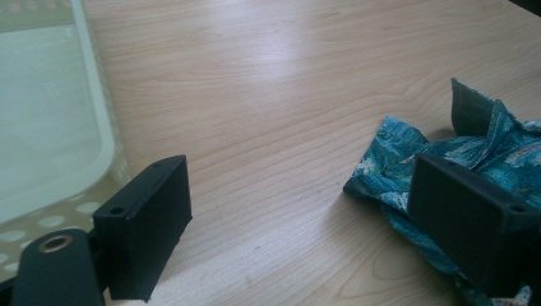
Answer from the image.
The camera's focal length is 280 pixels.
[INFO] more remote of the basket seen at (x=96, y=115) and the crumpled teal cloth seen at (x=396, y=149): The crumpled teal cloth.
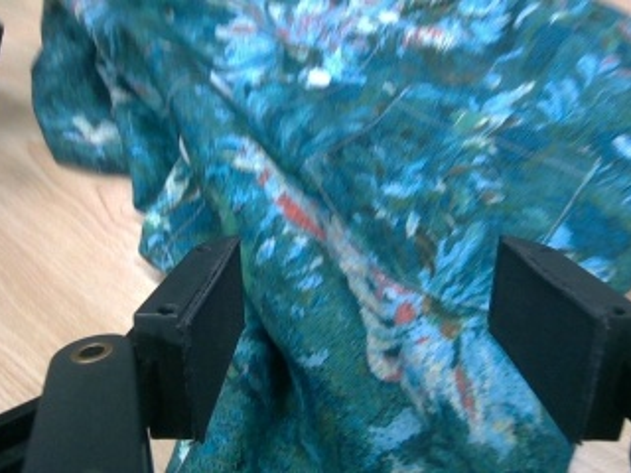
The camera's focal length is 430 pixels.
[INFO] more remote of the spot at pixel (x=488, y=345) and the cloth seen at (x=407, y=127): The cloth seen at (x=407, y=127).
